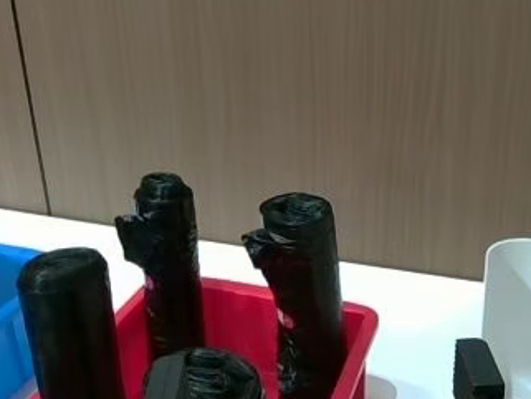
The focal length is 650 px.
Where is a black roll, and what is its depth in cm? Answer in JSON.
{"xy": [65, 290], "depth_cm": 32.3}
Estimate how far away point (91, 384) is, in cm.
34.4
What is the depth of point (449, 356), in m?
0.522
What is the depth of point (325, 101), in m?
0.613
